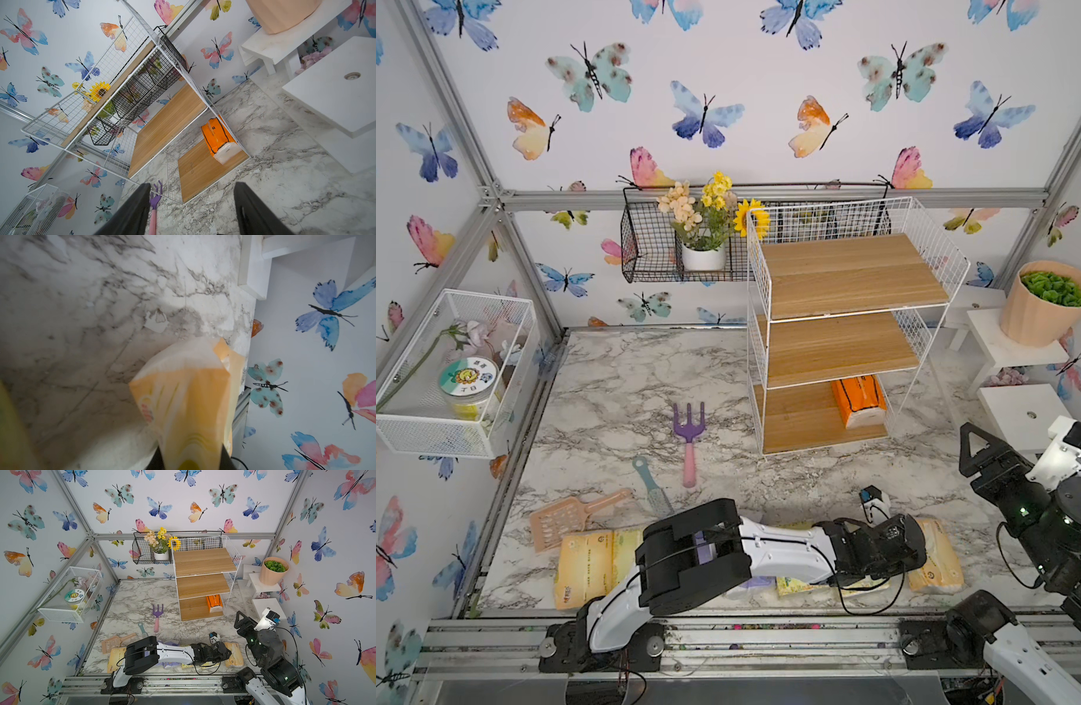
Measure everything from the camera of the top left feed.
Q1. How much left-right adjustment before the fingers are lined up with the bright orange pack near (x=219, y=140)? [centimeters] Just the number. Use signs: + is right.
A1. 10.0

Q2. Could you estimate how far the bright orange pack near (x=219, y=140) is from the camera? [centimeters] Just the number.
A2. 43.7

